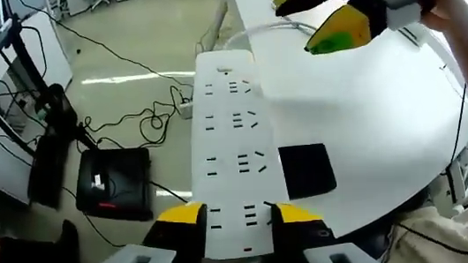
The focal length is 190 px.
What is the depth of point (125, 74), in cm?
123.5
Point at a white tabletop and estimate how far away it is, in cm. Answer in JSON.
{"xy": [366, 116], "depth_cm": 21.2}
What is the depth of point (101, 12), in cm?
204.0
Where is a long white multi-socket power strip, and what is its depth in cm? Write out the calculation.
Location: (232, 141)
Opposite edges: (191, 161), (274, 145)
Size in pixels = √((274 - 191)² + (161 - 145)²) = 85 px
Actual size ≈ 7.0 cm
Depth = focal length × actual size / size in pixels = 190 × 7.0 / 85 = 15.6 cm
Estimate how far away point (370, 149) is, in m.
0.181
